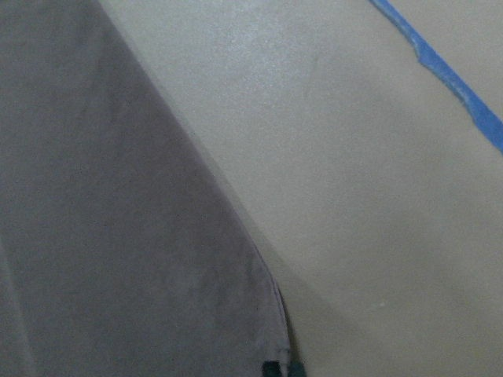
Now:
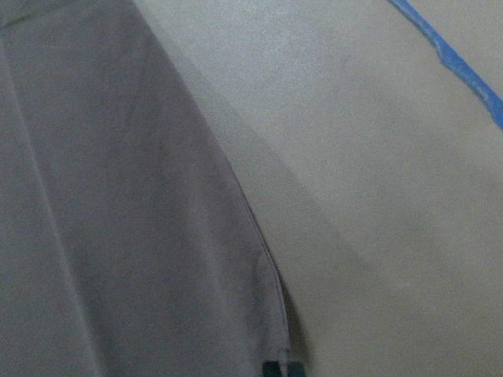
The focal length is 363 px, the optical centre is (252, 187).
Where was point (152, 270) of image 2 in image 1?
[101, 286]
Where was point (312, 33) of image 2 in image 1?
[282, 28]
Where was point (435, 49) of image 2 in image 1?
[413, 47]
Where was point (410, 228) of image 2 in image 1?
[384, 241]
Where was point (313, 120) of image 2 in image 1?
[281, 121]
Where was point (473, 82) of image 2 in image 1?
[452, 83]
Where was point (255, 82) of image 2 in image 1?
[220, 79]
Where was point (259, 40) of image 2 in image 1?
[225, 34]
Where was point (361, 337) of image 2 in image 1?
[330, 363]
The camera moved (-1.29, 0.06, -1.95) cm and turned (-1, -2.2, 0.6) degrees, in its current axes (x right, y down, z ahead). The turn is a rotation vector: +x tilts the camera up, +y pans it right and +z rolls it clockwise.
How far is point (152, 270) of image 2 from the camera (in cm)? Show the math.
In image 1: (101, 286)
Lens distortion: small
Without the rotation = (101, 286) rotated by (1, 2.2, -0.6) degrees = (119, 279)
Shift in x = 119 - 152 = -33 px
Pixels from centre = 119 - 252 = -133 px
Depth = (focal length * move right - pixels from centre * move ahead) / shift = (363 * (-1.29) - (-133) * (-1.95)) / (-33) = (-468.27 - 259.35) / (-33) = -727.62 / (-33) = 22.0 cm
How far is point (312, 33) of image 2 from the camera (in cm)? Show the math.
In image 1: (282, 28)
Lens distortion: small
Without the rotation = (282, 28) rotated by (1, 2.2, -0.6) degrees = (295, 19)
Shift in x = 295 - 312 = -17 px
Pixels from centre = 295 - 252 = 43 px
Depth = (focal length * move right - pixels from centre * move ahead) / shift = (363 * (-1.29) - 43 * (-1.95)) / (-17) = (-468.27 - (-83.85)) / (-17) = -384.42 / (-17) = 22.6 cm
